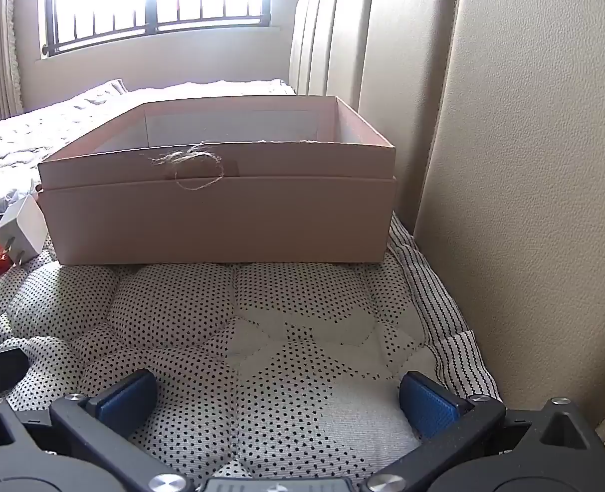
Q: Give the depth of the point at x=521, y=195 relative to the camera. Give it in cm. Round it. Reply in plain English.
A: 14 centimeters.
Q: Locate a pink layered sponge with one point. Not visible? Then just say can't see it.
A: can't see it
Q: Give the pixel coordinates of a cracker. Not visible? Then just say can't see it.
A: can't see it
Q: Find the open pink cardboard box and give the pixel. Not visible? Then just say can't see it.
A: x=216, y=219
